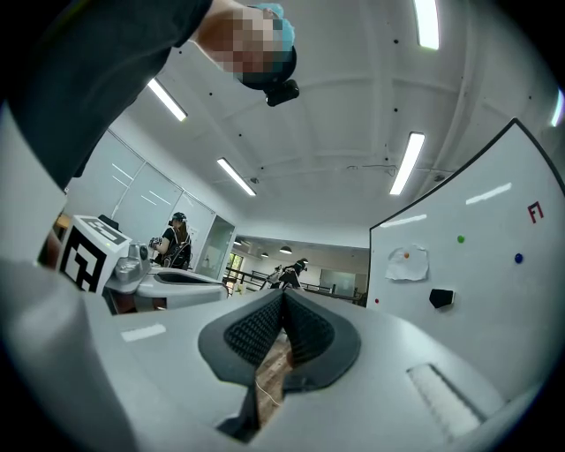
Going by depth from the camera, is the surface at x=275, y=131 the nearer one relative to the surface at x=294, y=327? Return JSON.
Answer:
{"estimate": false}
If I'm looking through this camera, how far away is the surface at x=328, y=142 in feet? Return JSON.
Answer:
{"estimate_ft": 7.7}
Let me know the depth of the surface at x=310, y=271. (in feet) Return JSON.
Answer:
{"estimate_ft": 17.9}
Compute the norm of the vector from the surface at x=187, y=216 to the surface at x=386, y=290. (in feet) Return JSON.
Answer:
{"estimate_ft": 12.5}
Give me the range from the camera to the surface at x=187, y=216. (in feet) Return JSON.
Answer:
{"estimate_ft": 9.4}
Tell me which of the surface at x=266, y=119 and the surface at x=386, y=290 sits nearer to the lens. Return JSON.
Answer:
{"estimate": "surface at x=386, y=290"}
